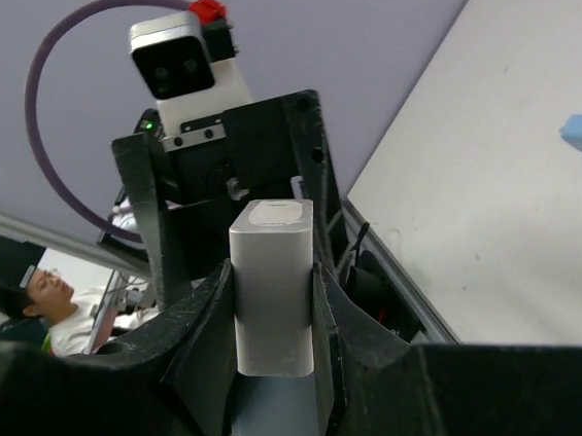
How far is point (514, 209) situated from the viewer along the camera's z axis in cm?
46.6

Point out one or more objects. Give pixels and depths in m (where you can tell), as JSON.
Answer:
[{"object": "plug", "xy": [272, 302], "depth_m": 0.139}, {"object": "purple cable", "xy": [31, 102]}]

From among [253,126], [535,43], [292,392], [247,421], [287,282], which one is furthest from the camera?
[247,421]

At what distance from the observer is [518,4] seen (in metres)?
0.602

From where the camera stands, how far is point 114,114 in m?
0.699

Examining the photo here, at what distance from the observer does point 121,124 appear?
706 millimetres

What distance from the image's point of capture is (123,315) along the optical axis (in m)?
1.023

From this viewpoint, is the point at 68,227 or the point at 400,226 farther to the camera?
the point at 68,227

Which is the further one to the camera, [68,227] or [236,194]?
[68,227]

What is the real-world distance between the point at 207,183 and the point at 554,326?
34.0 cm

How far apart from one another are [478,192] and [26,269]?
0.990 metres

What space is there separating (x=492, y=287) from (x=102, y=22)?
67.9cm

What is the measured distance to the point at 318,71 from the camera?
2.475 feet

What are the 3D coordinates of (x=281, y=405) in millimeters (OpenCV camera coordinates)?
(-17, 353, 751)

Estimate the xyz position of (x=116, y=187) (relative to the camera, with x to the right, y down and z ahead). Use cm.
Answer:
(-32.5, -5.7, 75.1)

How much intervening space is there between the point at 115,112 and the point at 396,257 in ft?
1.741

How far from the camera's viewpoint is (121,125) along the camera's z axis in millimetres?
707

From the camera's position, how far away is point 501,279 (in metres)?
0.443
